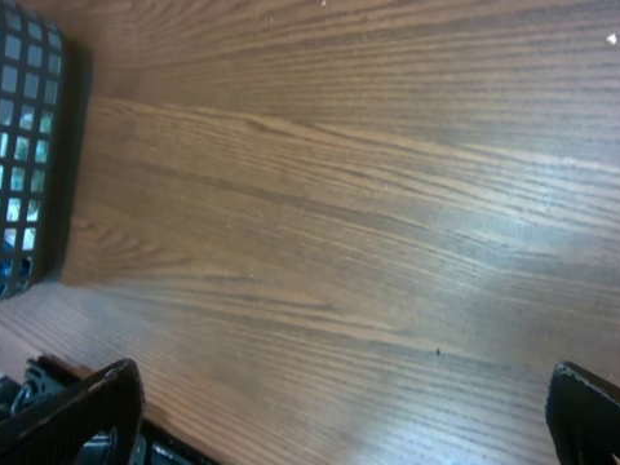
1. Is it point [331, 131] or point [469, 366] that's closer to the camera?
point [469, 366]
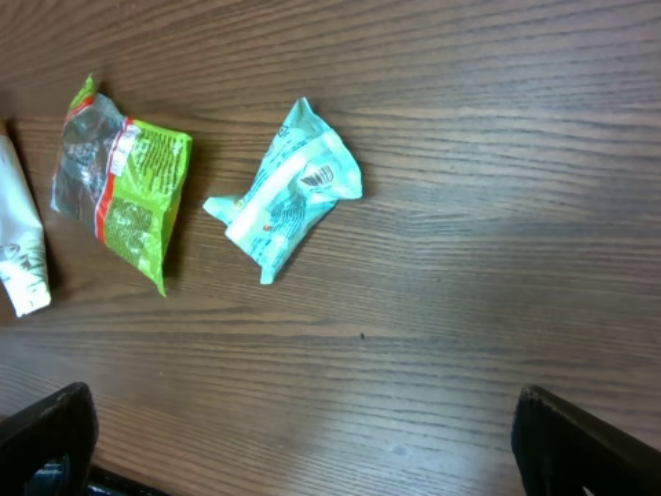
2. Is it point [204, 240] or point [80, 473] that's closer to the camera?
point [80, 473]
